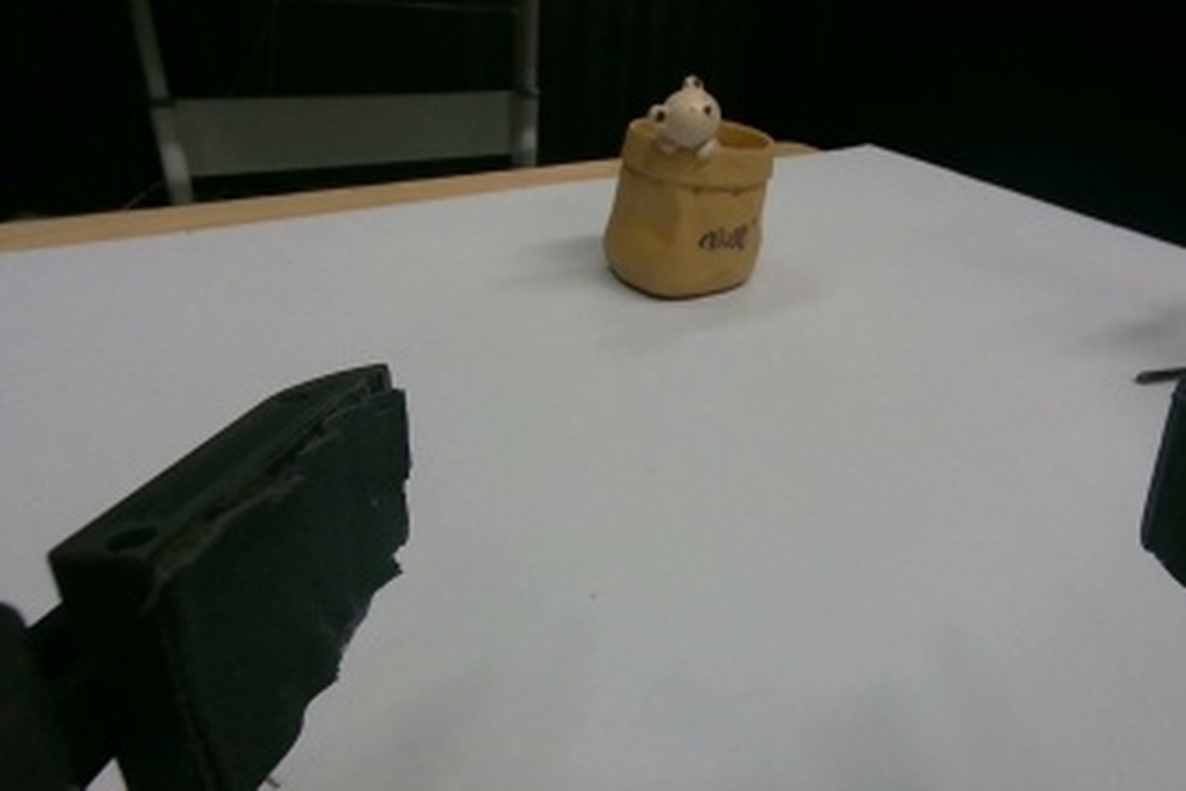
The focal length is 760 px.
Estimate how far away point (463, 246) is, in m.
0.419
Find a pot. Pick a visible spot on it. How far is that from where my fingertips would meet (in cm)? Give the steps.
Where the fingertips would meet: pixel (772, 415), depth ≈ 11.2 cm
Pot: pixel (690, 215), depth ≈ 36.8 cm
Forward = object depth - fingertip depth = 36.8 - 11.2 = 25.6 cm
Right of the fingertips ≈ -1.5 cm
Down from the fingertips ≈ -8.2 cm
Distance = √(forward² + right² + down²) = √(25.6² + (-1.5)² + (-8.2)²) = 26.9 cm
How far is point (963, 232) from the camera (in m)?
0.557
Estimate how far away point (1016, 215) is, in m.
0.618
